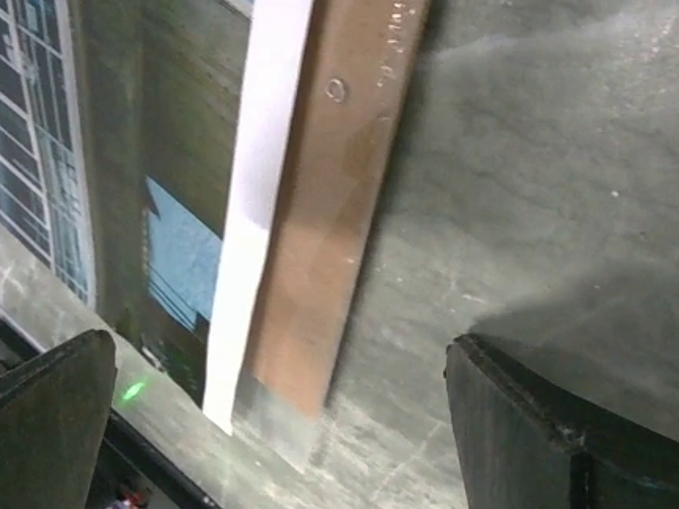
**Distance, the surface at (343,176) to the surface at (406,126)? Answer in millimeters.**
~20 millimeters

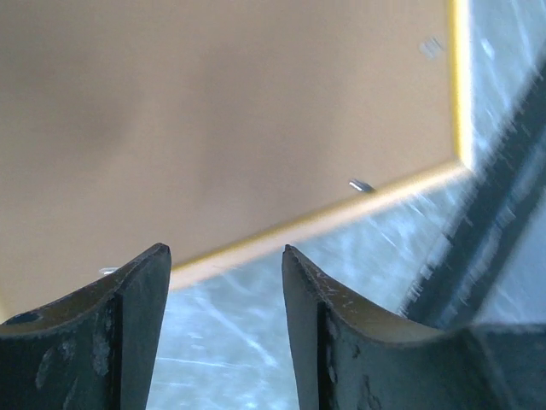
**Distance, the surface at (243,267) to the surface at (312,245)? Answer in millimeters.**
~69 millimeters

